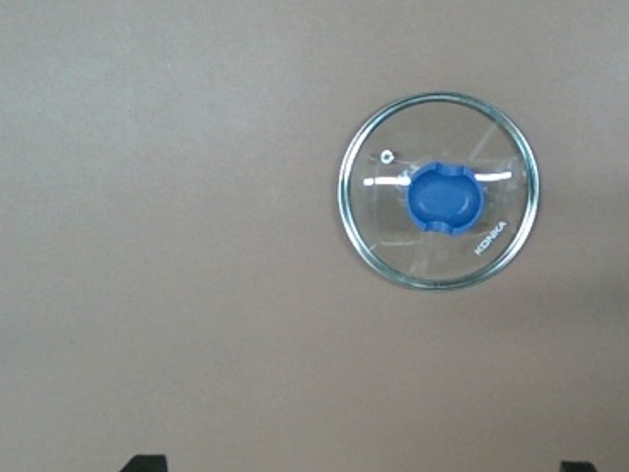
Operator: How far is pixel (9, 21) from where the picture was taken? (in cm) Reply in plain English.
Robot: The estimated depth of pixel (9, 21) from the camera is 58.9 centimetres.
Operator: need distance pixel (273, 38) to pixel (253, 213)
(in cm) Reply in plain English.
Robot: The direct distance between pixel (273, 38) and pixel (253, 213) works out to 15.0 centimetres.
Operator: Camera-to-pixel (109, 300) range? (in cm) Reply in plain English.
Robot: Measured from the camera, pixel (109, 300) is 61.6 centimetres away.
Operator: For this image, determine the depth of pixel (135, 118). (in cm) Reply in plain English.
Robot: Pixel (135, 118) has a depth from the camera of 59.0 centimetres.
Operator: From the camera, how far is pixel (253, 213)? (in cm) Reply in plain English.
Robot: Relative to the camera, pixel (253, 213) sits at a depth of 59.1 centimetres.
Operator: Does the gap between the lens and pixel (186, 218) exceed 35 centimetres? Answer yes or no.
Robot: yes
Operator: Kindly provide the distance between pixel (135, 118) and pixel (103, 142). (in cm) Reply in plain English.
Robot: Pixel (103, 142) lies at a distance from pixel (135, 118) of about 3.5 centimetres.
